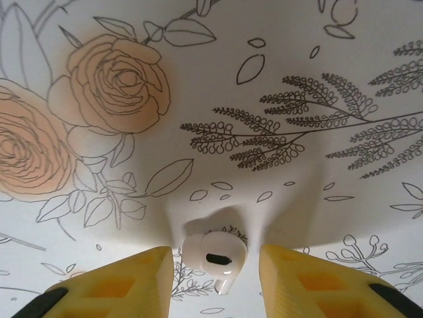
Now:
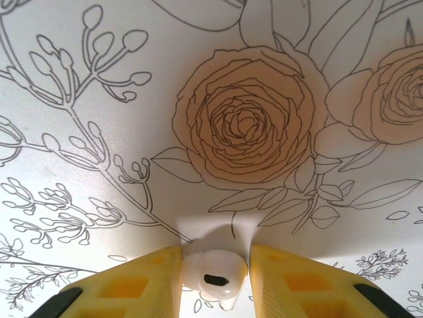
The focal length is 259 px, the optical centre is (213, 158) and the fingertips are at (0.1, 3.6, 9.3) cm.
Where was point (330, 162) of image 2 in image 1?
[98, 161]
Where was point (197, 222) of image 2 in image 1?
[36, 232]
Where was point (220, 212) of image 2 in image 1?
[47, 221]
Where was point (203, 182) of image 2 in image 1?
[14, 199]
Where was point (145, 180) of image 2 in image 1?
out of view
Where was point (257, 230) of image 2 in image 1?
[87, 230]
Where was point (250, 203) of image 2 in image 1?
[63, 209]
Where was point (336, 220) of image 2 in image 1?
[145, 210]
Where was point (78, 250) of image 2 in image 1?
out of view
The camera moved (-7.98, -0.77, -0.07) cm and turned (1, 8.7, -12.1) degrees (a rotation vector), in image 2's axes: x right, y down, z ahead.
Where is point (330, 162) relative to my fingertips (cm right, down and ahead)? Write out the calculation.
In image 1: (98, 161)
Lens distortion: small
Corrected for the turn = (98, 161) rotated by (-1, -8.7, 12.1) degrees = (49, 135)
Shift in x = 49 - 330 = -281 px
Pixels from centre = 49 - 213 = -164 px
Depth = (focal length * move right - pixels from centre * move ahead) / shift = (259 * (-7.98) - (-164) * (-0.07)) / (-281) = (-2066.82 - 11.48) / (-281) = -2078.3 / (-281) = 7.4 cm
Right of the camera = (x - centre x) * depth / focal length = (330 - 213) * 7.4 / 259 = 3.3 cm
Down from the camera = (y - centre y) * depth / focal length = (162 - 158) * 7.4 / 259 = 0.1 cm
Offset = (right, down, depth) - fingertips = (3.3, 0.1, 7.4) - (0.1, 3.6, 9.3) = (3.2, -3.5, -1.9) cm
Between the fingers? no
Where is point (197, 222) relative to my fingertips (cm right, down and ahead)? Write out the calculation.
In image 1: (36, 232)
Lens distortion: small
Corrected for the turn = (36, 232) rotated by (-1, -8.7, 12.1) degrees = (-44, 198)
Shift in x = -44 - 197 = -241 px
Pixels from centre = -44 - 213 = -257 px
Depth = (focal length * move right - pixels from centre * move ahead) / shift = (259 * (-7.98) - (-257) * (-0.07)) / (-241) = (-2066.82 - 17.99) / (-241) = -2084.81 / (-241) = 8.7 cm
Right of the camera = (x - centre x) * depth / focal length = (197 - 213) * 8.7 / 259 = -0.5 cm
Down from the camera = (y - centre y) * depth / focal length = (222 - 158) * 8.7 / 259 = 2.1 cm
Offset = (right, down, depth) - fingertips = (-0.5, 2.1, 8.7) - (0.1, 3.6, 9.3) = (-0.6, -1.5, -0.6) cm
Between the fingers? maybe
